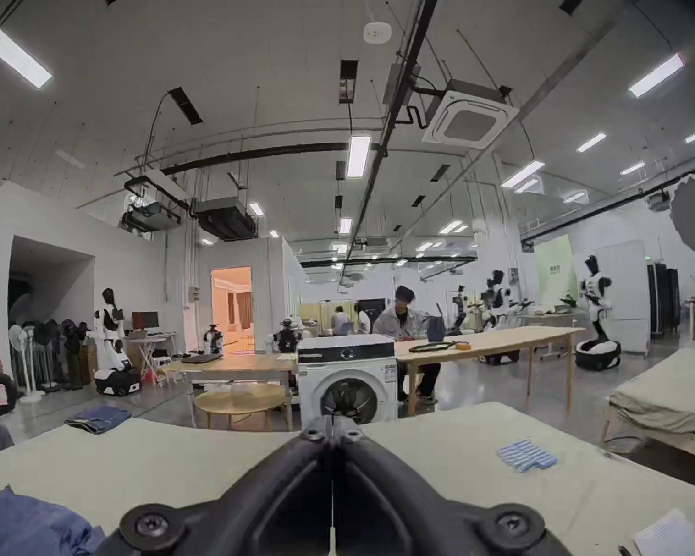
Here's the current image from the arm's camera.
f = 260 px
- Which is nearer to us in this shot, the point at (317, 148) or the point at (171, 503)? Reply in plain English.
- The point at (171, 503) is closer.
- Which is nearer to us in this shot, the point at (514, 269) or the point at (402, 264)? Reply in plain English.
- The point at (514, 269) is closer.
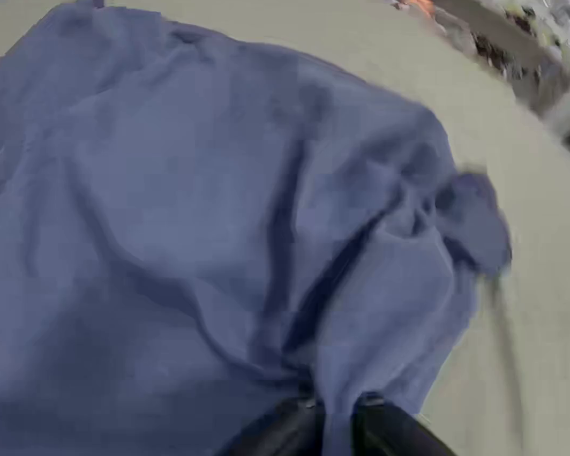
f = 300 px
- Which is nearer to us in this shot, the point at (482, 114) or the point at (291, 361)? Reply in plain English.
- The point at (291, 361) is closer.
- Which is nearer to us in this shot, the point at (447, 398) or the point at (462, 353)? Reply in plain English.
- The point at (447, 398) is closer.
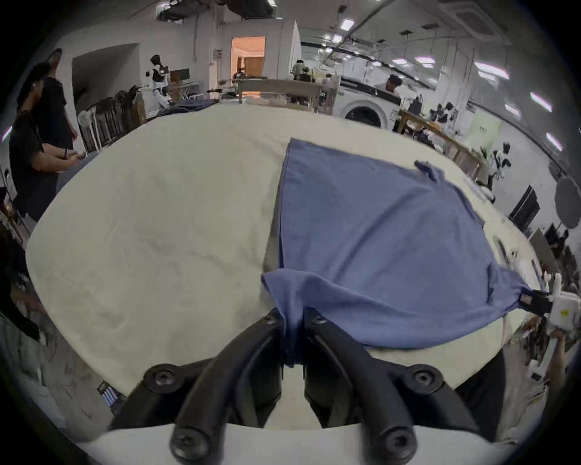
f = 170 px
- Which is nearer to us in this shot, the point at (258, 88) or the point at (278, 169)? Reply in plain English.
- The point at (278, 169) is closer.
- Which is nearer to us in this shot, the point at (174, 153) or the point at (356, 156)? Reply in plain English.
- The point at (174, 153) is closer.
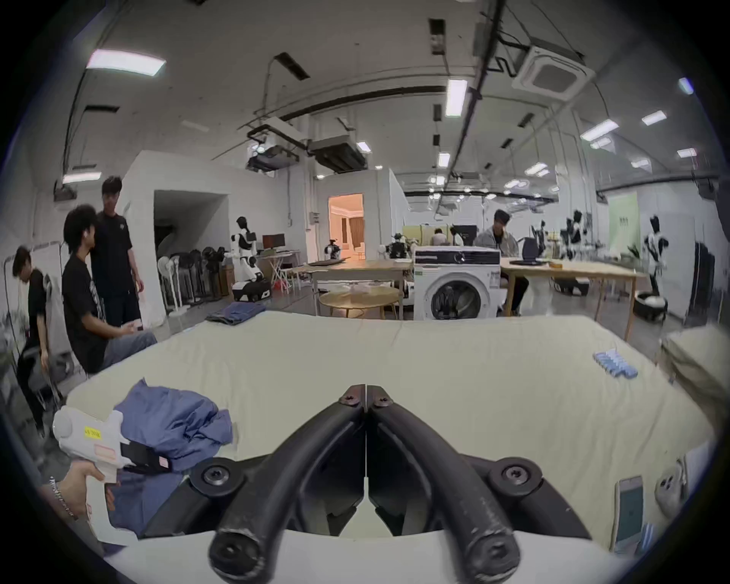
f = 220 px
- Which is nearer to us in this shot, the point at (241, 305) or the point at (515, 146)? Reply in plain English.
- The point at (241, 305) is closer.
- Which is nearer to us in this shot, the point at (542, 365) or the point at (487, 132)? Reply in plain English.
- The point at (542, 365) is closer.
